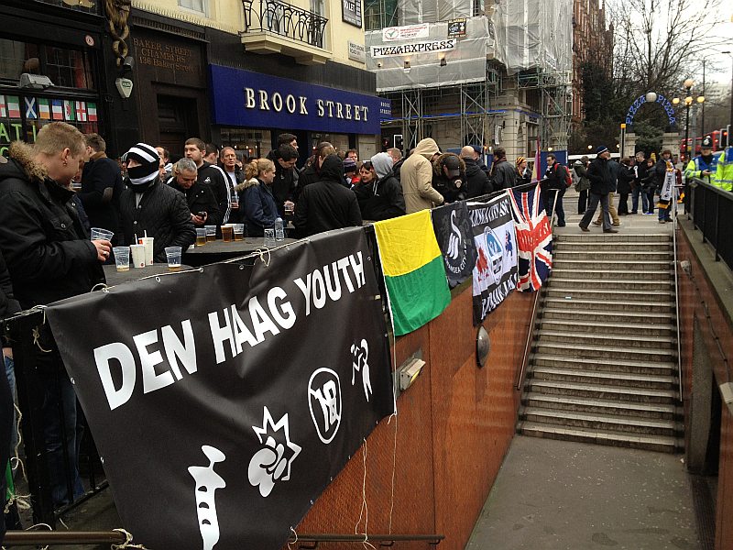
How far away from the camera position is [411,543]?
577 cm

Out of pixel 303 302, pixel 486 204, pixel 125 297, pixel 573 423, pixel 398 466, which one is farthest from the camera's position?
pixel 573 423

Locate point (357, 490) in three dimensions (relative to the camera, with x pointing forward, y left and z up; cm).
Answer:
(436, 6, -156)

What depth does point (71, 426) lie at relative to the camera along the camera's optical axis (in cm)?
298

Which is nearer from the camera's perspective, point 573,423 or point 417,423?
point 417,423

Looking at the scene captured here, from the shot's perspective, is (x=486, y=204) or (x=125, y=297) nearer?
(x=125, y=297)

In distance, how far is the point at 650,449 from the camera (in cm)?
1079

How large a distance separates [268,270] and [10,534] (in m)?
1.60

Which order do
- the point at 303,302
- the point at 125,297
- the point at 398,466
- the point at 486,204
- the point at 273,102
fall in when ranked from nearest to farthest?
the point at 125,297, the point at 303,302, the point at 398,466, the point at 486,204, the point at 273,102

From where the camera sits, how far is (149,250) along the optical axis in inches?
171

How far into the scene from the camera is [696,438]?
980cm

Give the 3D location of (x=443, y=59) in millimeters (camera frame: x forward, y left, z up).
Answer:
(29531, -3779, 10533)

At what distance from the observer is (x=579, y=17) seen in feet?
187

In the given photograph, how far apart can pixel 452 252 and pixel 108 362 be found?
16.4 ft

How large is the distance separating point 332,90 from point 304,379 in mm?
14357

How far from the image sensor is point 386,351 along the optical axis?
4.66 metres

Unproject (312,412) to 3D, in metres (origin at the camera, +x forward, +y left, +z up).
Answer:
(3.43, 0.30, -0.78)

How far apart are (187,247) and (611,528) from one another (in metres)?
7.19

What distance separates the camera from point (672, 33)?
4600cm

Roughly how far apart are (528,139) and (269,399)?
1541 inches

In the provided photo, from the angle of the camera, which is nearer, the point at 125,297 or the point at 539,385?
the point at 125,297

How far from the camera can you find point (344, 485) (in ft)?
13.5

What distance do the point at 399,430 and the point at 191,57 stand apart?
9419mm
